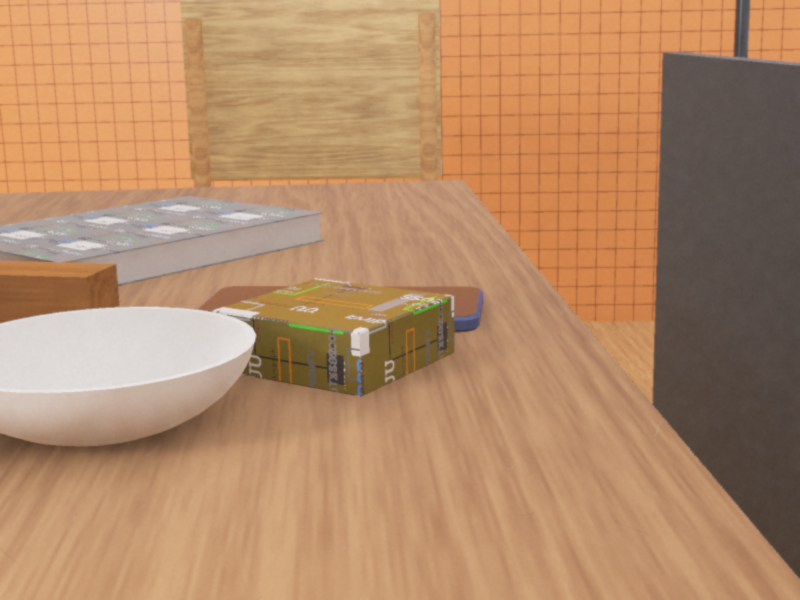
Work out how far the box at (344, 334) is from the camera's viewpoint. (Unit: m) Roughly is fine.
0.50
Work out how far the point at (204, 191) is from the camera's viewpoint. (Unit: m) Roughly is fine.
1.13
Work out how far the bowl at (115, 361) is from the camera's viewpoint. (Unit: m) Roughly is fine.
0.52
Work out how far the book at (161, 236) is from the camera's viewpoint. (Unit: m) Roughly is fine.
0.77
